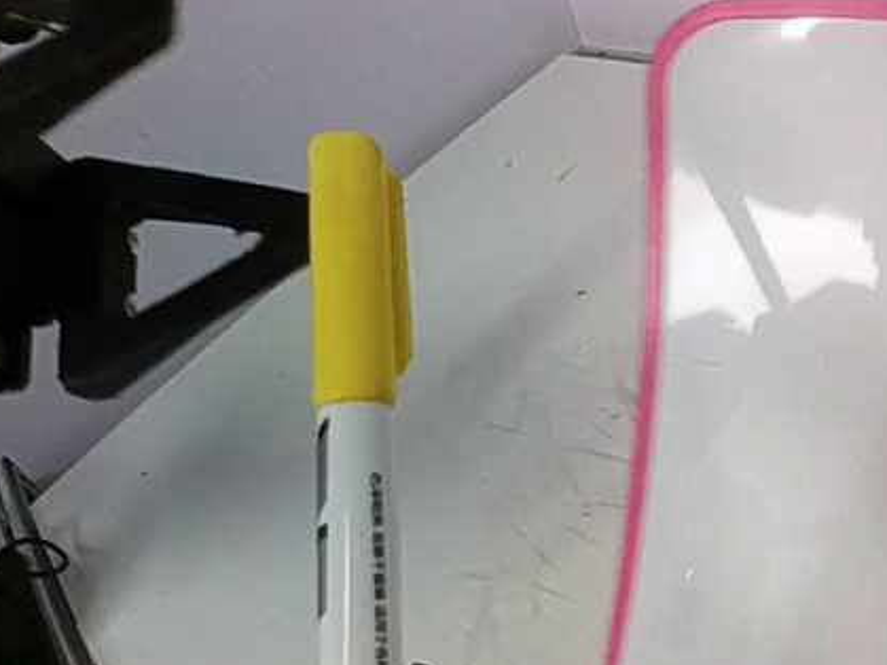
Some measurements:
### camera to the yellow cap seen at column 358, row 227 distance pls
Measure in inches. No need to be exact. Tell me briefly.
About 4 inches.

